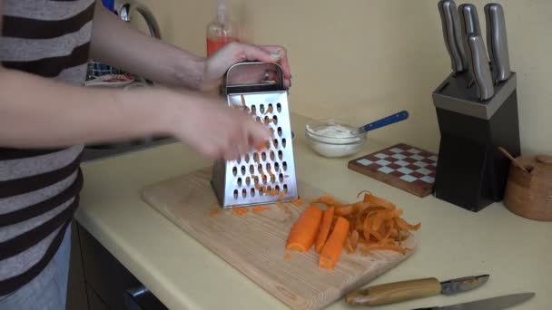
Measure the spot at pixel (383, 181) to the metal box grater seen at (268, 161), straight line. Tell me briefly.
I get 0.22 m.
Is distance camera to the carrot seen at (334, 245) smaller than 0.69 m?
No.
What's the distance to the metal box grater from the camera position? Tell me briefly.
Roughly 1.29 m.
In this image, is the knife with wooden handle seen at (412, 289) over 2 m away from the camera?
No.
